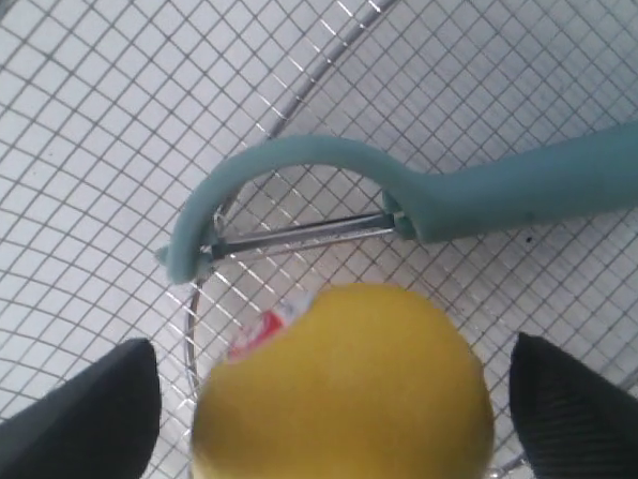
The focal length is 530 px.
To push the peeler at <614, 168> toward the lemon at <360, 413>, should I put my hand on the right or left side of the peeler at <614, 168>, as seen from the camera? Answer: Right.
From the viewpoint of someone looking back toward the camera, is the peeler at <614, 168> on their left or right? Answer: Left.
